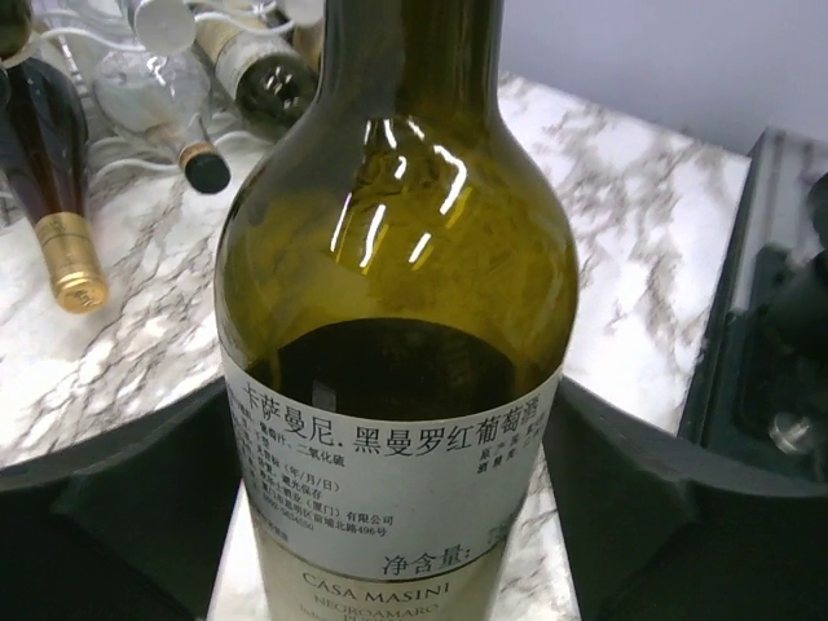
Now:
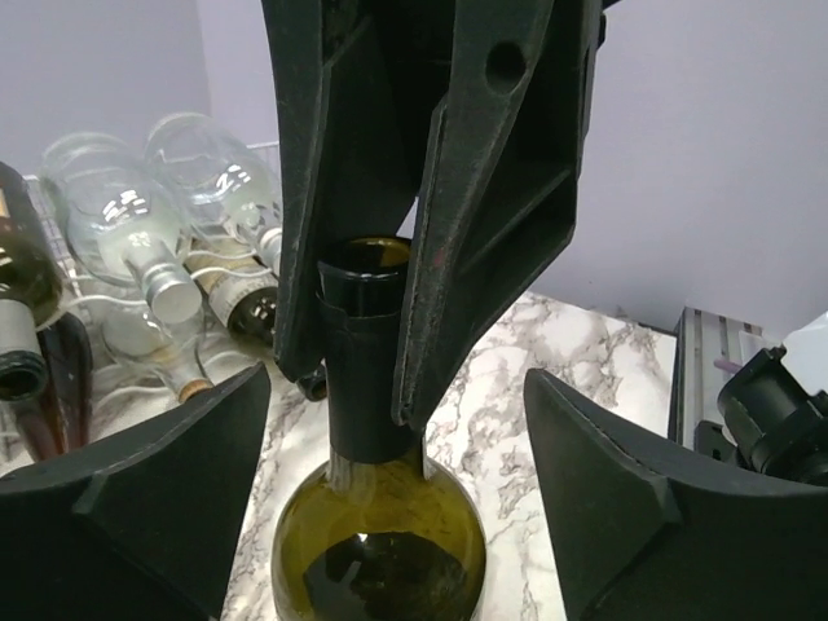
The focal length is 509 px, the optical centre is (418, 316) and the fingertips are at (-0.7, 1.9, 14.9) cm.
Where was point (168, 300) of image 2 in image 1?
[154, 20]
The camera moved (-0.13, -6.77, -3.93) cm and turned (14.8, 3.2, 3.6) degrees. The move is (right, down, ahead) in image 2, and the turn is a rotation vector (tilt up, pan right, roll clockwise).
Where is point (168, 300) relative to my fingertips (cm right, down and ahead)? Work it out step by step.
Match in image 1: (154, 20)
Lens distortion: small
Without the rotation = (154, 20) rotated by (-14.8, -3.2, -3.6) degrees = (133, 186)
Shift in y = 186 - 300 = -114 px
Pixels from centre = 186 - 316 = -130 px
Depth = (focal length * move down - pixels from centre * move ahead) / shift = (509 * (-6.77) - (-130) * (-3.93)) / (-114) = (-3445.93 - 510.9) / (-114) = -3956.83 / (-114) = 34.7 cm
Right of the camera ~ -17.2 cm
Down from the camera ~ -1.1 cm
Offset = (right, down, depth) - fingertips = (-17.2, -1.1, 34.7) - (-0.7, 1.9, 14.9) = (-16.5, -3.0, 19.8) cm
Between the fingers? no
